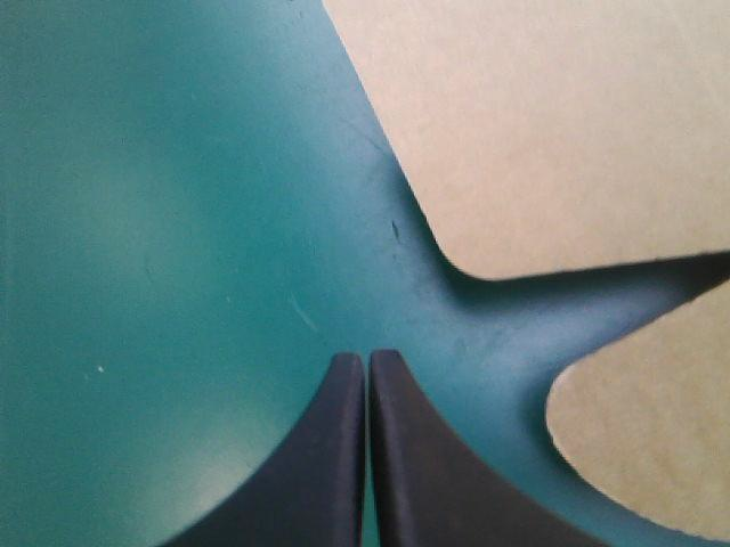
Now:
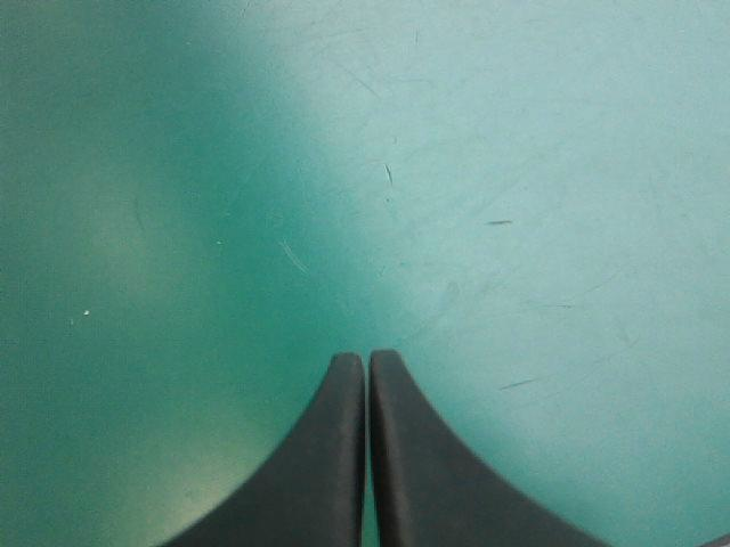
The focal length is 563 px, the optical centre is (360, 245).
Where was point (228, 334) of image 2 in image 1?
[239, 390]
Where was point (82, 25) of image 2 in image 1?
[86, 73]
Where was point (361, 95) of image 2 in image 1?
[366, 149]
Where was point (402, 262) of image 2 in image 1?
[409, 319]
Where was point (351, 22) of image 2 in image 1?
[356, 75]
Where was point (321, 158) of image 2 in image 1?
[328, 213]
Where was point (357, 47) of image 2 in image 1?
[362, 100]
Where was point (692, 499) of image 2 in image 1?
out of view
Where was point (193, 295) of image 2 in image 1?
[203, 351]
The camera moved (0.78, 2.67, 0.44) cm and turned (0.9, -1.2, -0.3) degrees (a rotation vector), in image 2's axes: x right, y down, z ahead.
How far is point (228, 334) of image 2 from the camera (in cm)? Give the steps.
Same point in image 1: (239, 390)
Lens distortion: small
Without the rotation = (239, 390) rotated by (-0.9, 1.2, 0.3) degrees = (250, 398)
Parallax in y = 398 − 334 = 64 px
Pixels from centre = 398 − 245 = 153 px
Depth = (focal length × move down − pixels from centre × move ahead) ÷ parallax = (563 × 2.67 − 153 × 0.44) ÷ 64 = (1503.21 − 67.32) ÷ 64 = 1435.89 ÷ 64 = 22.4 cm
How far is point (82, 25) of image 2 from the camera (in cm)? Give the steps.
Same point in image 1: (86, 73)
Lens distortion: small
Without the rotation = (86, 73) rotated by (-0.9, 1.2, 0.3) degrees = (103, 83)
Parallax in y = 83 − 25 = 58 px
Pixels from centre = 83 − 245 = -162 px
Depth = (focal length × move down − pixels from centre × move ahead) ÷ parallax = (563 × 2.67 − (-162) × 0.44) ÷ 58 = (1503.21 − (-71.28)) ÷ 58 = 1574.49 ÷ 58 = 27.1 cm
